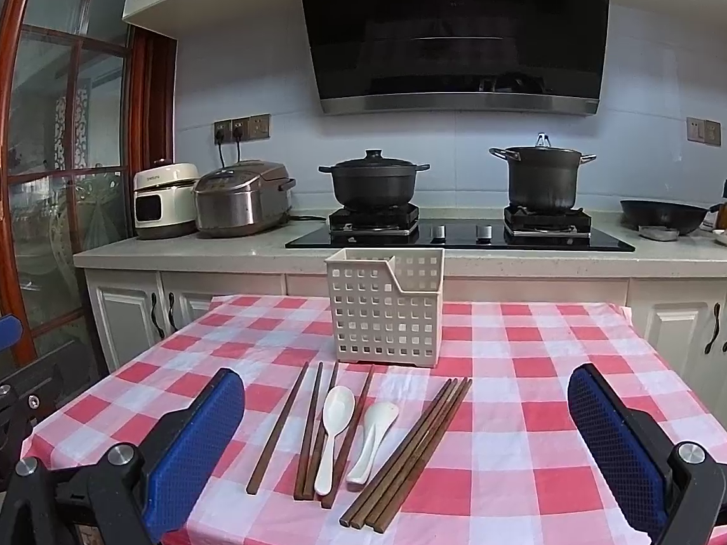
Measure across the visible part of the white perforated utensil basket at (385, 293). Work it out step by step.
Physical size ≈ 14.6 cm
Edges: (331, 307), (441, 307)
Apparent size = 441 - 331 = 110 px
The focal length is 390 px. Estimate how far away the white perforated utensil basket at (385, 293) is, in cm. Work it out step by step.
Distance = focal length · physical size / apparent size = 390 · 14.6 / 110 = 51.8 cm
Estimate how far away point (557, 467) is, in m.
0.307
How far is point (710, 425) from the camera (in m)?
0.312
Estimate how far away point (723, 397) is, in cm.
76.4
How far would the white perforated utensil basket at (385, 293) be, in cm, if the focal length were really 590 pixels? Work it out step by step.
Distance = focal length · physical size / apparent size = 590 · 14.6 / 110 = 78.3 cm
